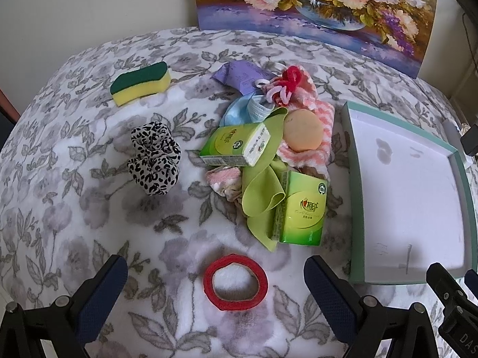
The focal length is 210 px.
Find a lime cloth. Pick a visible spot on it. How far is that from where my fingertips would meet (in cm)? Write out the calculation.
Where the fingertips would meet: pixel (214, 251), depth ≈ 13.1 cm
Lime cloth: pixel (263, 192), depth ≈ 17.7 cm
Ahead = object depth − fingertip depth = 17.7 − 13.1 = 4.6 cm
Right of the fingertips ≈ 4.2 cm
Down from the fingertips ≈ -3.8 cm
Total distance = √(ahead² + right² + down²) = √(4.6² + 4.2² + (-3.8)²) = 7.3 cm
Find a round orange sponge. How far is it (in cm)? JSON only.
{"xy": [303, 127], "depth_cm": 20.1}
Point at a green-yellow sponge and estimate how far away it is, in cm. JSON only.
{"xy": [152, 79], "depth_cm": 26.7}
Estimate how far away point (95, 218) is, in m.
0.227
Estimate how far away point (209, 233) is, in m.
0.207
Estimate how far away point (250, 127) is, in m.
0.195
